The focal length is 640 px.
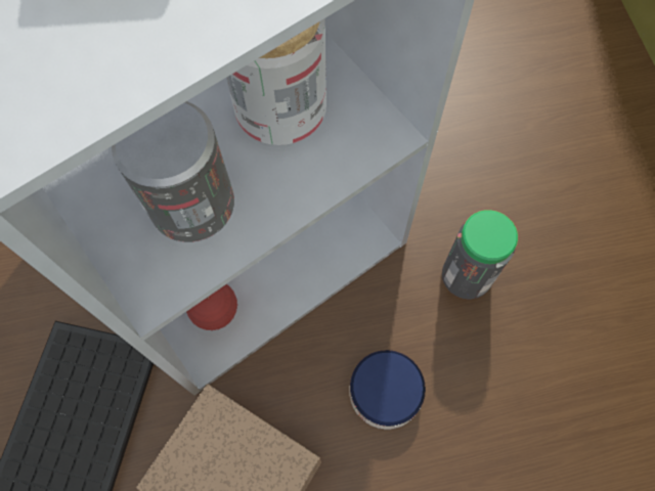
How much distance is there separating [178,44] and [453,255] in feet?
1.535

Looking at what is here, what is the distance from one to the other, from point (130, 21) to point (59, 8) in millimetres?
38

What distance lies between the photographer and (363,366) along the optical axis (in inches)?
28.64

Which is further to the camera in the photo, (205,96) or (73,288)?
(205,96)

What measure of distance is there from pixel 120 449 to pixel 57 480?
71mm

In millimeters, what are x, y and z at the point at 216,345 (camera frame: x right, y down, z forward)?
(-132, 119, 764)

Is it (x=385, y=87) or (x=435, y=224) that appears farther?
(x=435, y=224)

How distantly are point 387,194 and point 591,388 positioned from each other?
32.8 cm

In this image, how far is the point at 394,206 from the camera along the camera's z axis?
2.470 feet

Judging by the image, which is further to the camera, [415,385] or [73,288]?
[415,385]

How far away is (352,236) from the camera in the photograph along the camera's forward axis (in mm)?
815

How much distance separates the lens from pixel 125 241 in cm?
54.9

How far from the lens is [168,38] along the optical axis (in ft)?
1.061

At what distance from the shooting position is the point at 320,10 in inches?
13.07

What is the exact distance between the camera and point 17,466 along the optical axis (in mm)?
707

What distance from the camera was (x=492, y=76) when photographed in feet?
3.008

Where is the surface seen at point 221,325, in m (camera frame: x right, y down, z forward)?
(-0.122, 0.092, 0.740)
